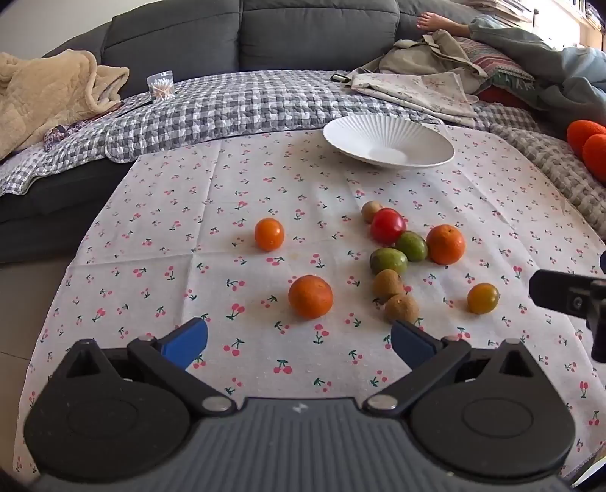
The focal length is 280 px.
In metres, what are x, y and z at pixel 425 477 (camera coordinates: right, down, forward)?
(0.023, 0.041, 0.036)

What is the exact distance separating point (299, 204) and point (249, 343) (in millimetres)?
191

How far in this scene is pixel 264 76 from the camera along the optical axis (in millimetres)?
747

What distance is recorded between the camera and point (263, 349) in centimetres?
21.4

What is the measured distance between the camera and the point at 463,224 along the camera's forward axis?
0.303 meters

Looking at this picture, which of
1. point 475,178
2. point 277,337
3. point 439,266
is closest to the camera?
point 277,337

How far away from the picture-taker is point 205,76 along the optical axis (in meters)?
0.832

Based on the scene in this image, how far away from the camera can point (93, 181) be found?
0.512 m

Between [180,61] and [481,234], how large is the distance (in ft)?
3.506

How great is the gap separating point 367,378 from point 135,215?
0.353 metres

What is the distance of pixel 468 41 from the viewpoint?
593 mm

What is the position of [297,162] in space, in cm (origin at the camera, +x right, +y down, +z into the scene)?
(-0.3, -14.0, 41.9)

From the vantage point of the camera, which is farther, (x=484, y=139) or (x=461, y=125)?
(x=461, y=125)

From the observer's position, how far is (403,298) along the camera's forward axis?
215 millimetres

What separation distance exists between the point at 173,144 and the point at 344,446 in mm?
579

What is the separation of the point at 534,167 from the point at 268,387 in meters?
0.591

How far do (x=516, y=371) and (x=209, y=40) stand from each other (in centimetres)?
114.8

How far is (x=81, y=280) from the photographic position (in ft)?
0.875

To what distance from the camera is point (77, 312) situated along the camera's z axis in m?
0.235

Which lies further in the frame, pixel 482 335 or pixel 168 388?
pixel 482 335

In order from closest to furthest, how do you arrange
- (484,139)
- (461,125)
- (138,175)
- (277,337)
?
(277,337)
(138,175)
(484,139)
(461,125)

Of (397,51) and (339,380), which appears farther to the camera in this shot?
(397,51)

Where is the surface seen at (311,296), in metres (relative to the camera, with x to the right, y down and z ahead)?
(0.010, 0.033, 0.218)
